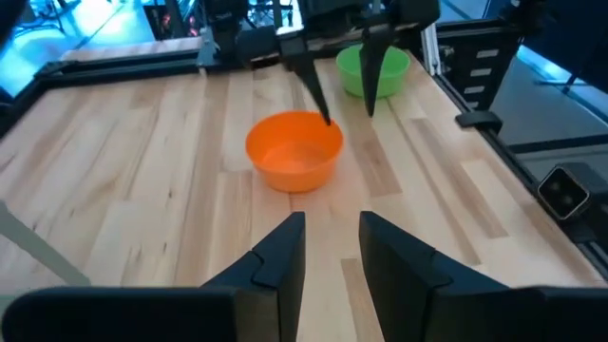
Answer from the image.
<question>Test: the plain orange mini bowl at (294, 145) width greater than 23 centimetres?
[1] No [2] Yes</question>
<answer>1</answer>
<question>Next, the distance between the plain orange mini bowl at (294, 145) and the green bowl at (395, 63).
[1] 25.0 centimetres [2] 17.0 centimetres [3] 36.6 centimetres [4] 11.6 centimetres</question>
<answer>1</answer>
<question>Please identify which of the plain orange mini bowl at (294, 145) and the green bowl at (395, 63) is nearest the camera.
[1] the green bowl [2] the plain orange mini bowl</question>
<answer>2</answer>
